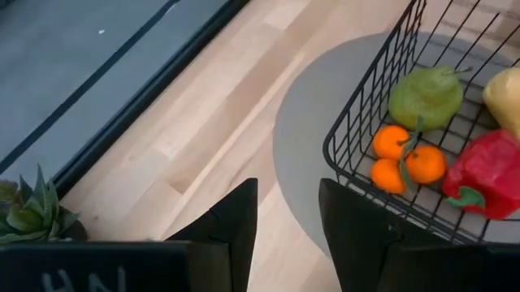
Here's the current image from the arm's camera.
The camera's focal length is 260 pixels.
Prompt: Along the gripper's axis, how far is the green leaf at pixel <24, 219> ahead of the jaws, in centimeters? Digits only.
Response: 12

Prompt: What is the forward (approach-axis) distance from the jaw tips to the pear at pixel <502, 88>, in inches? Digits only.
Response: 9

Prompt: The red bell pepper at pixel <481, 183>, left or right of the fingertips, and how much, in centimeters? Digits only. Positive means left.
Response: -21

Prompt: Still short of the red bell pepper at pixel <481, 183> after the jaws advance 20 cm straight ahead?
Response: nope

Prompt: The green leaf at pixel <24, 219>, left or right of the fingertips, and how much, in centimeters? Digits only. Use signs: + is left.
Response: 25

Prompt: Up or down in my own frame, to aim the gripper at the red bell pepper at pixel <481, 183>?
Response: down

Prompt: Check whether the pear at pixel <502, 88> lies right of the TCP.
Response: yep

